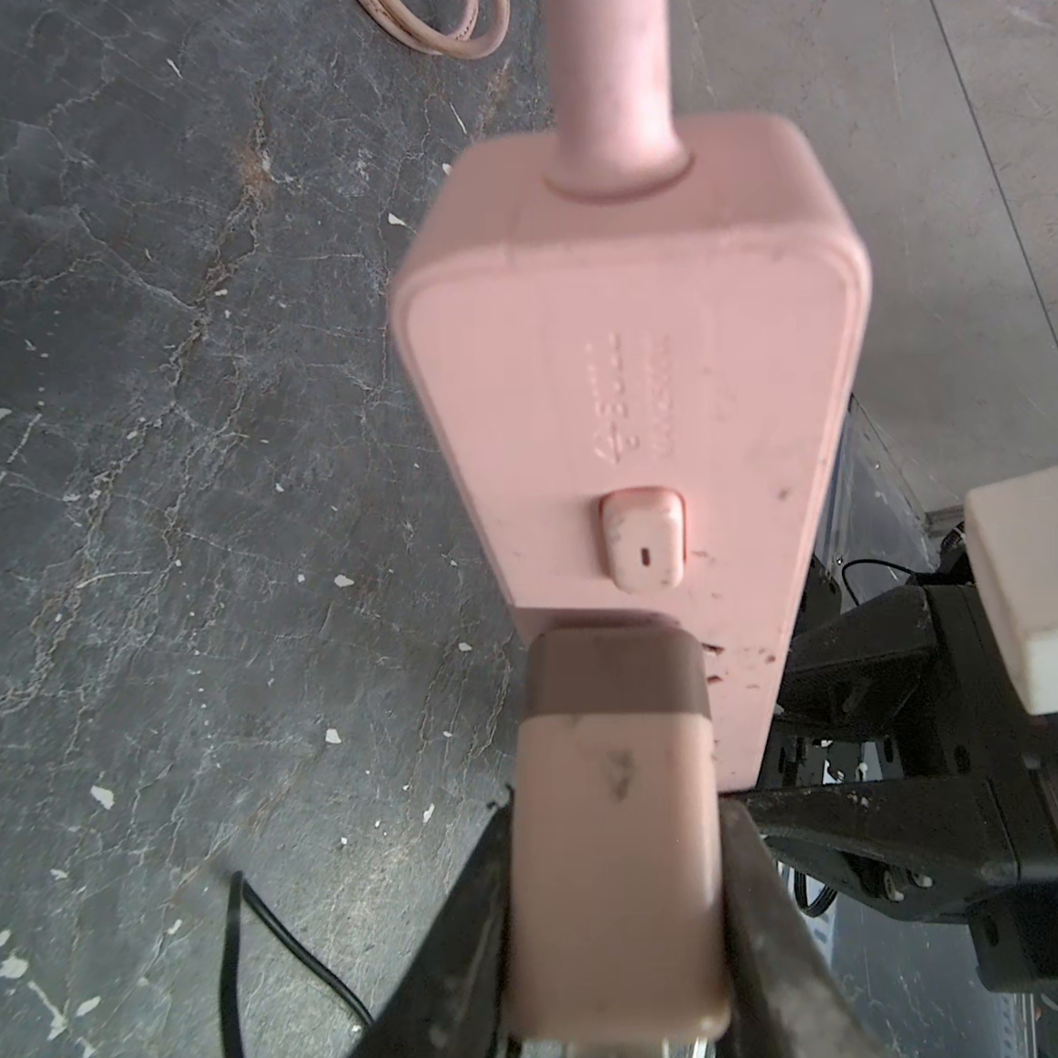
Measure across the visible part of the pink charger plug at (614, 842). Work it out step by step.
True size ≈ 2.5 cm
Edges: (510, 842), (720, 842)
Size in pixels = 720 - 510 = 210 px
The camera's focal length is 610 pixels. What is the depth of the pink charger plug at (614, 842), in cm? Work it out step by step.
Depth = focal length * true size / size in pixels = 610 * 2.5 / 210 = 7.3 cm
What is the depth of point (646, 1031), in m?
0.07
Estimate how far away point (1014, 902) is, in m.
0.14
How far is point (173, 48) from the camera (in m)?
0.22
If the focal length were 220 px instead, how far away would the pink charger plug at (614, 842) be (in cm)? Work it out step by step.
Depth = focal length * true size / size in pixels = 220 * 2.5 / 210 = 2.6 cm
